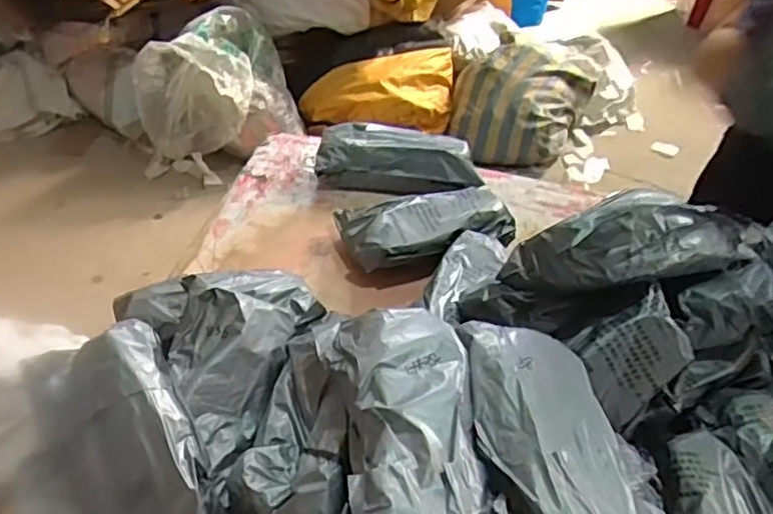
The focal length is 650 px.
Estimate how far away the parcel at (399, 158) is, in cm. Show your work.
Edges: (314, 163), (482, 179)
Real size ≈ 30.3 cm
Size in pixels = √((482 − 314)² + (179 − 163)²) = 169 px
Distance = focal length × real size / size in pixels = 650 × 30.3 / 169 = 116.5 cm
